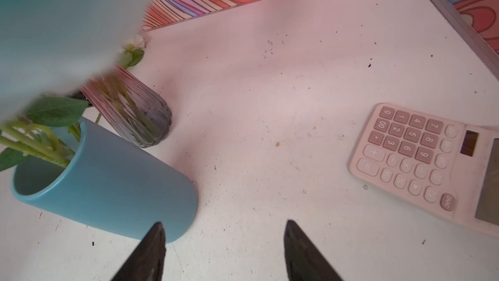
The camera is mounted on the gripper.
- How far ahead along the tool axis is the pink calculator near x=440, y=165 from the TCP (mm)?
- 139 mm
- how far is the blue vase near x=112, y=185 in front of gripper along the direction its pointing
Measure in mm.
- 80 mm
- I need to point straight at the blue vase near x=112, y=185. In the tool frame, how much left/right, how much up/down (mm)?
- left 100 mm / down 53 mm
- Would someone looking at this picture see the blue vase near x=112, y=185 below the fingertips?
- no
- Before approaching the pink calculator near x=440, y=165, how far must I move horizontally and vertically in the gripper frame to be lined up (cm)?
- right 26.0 cm / down 7.9 cm
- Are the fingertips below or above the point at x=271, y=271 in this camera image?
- above
